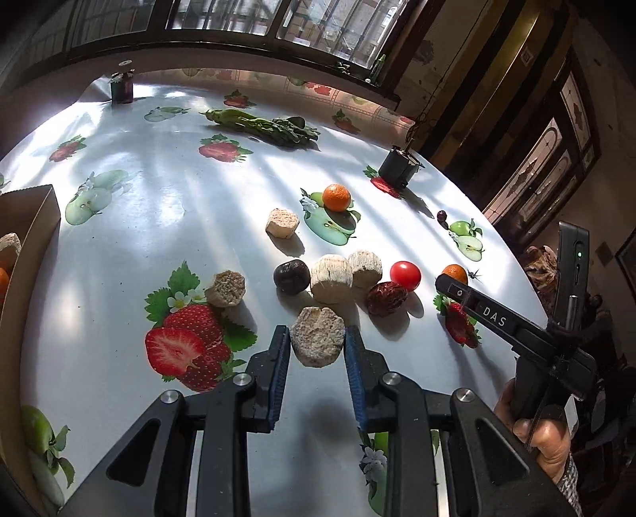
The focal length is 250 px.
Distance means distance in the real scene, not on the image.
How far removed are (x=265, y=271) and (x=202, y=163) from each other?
0.557ft

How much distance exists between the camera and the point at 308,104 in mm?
495

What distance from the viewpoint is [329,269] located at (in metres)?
0.177

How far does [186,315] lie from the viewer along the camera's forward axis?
0.144 meters

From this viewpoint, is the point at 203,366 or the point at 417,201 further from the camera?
the point at 417,201

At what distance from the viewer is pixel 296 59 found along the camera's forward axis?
829 millimetres

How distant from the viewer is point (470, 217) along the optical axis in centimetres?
39.3

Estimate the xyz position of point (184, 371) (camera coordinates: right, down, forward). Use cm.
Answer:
(-8.0, 6.3, 12.2)

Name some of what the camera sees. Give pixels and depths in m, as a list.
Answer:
- beige chunk (317, 341): 0.106 m

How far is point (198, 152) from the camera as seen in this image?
0.262 meters

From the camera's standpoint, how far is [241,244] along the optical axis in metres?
0.198

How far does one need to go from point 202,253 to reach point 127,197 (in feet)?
0.367

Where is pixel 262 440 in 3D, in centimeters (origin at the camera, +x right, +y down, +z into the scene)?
(-3.2, 10.0, 11.4)

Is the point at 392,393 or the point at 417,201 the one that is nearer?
the point at 392,393

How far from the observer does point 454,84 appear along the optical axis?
0.939 metres

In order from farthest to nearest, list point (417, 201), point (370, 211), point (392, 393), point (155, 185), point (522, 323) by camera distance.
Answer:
point (417, 201) → point (370, 211) → point (155, 185) → point (522, 323) → point (392, 393)

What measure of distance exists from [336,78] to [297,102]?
72.2 centimetres

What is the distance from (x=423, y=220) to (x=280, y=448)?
0.359m
